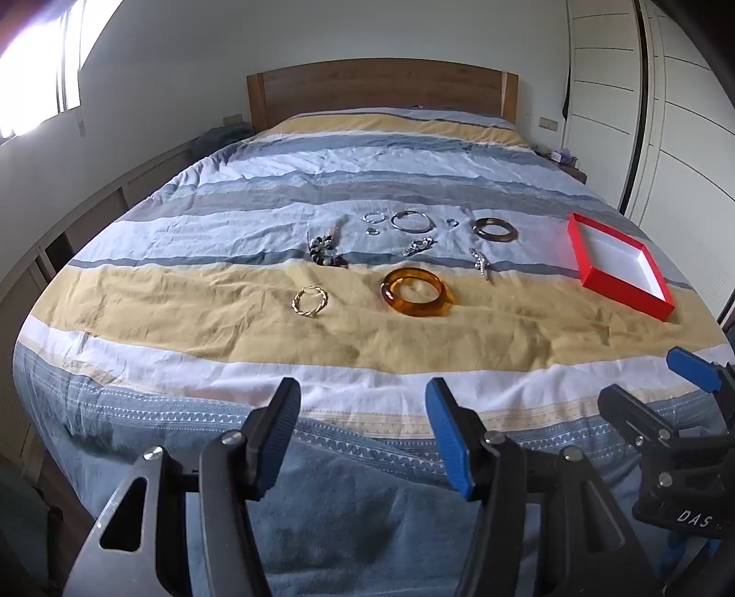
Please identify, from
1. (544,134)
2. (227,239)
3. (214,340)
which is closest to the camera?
(214,340)

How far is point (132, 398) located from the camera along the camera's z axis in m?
0.194

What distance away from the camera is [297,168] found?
30.17 inches

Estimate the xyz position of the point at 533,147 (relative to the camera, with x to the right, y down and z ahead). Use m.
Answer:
(1.299, -1.242, 1.609)

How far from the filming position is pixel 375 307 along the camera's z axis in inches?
12.23

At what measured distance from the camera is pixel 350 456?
0.595 feet

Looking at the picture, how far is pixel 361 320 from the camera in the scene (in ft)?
0.970

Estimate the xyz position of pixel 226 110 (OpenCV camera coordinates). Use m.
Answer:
(-1.030, -1.493, 1.548)

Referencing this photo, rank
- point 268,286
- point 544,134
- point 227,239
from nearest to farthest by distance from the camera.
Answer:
point 268,286 → point 227,239 → point 544,134

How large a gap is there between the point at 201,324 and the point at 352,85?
1.861 m

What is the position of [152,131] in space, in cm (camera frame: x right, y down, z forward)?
(-130.5, -110.1, 110.3)

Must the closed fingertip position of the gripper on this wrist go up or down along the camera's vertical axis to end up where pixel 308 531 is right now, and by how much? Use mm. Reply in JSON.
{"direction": "down", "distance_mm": 96}

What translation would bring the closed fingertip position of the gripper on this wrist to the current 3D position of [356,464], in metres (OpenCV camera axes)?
(-0.005, 0.070, 0.040)

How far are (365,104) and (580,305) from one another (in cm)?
182.3

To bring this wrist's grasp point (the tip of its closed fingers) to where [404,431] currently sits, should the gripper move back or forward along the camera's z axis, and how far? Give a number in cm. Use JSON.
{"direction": "forward", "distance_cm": 7.1}

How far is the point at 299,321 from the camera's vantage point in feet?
0.972

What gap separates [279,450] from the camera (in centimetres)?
8.2

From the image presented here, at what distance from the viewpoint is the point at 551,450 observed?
0.177 meters

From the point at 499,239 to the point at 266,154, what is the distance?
1.008 meters

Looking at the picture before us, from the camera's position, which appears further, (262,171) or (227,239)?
(262,171)

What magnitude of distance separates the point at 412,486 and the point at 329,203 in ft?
1.656

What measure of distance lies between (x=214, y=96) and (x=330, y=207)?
1.986m

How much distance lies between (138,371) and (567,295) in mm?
555

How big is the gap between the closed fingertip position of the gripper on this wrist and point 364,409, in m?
0.097

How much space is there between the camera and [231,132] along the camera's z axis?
1521 mm

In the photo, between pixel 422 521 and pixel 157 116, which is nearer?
pixel 422 521
